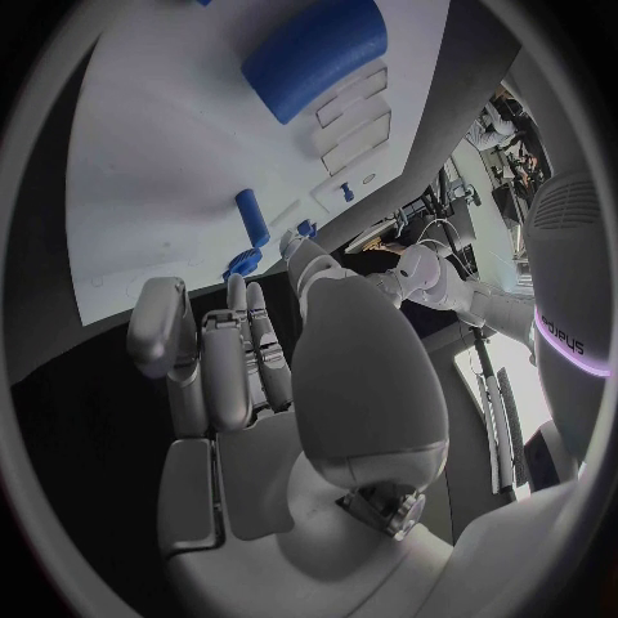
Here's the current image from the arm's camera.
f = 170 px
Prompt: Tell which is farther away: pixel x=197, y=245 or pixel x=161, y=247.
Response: Pixel x=197, y=245

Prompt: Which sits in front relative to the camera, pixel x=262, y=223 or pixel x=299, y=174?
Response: Pixel x=262, y=223

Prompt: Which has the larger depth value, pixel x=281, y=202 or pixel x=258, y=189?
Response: Pixel x=281, y=202

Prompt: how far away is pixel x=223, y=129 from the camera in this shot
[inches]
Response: 2.9 inches

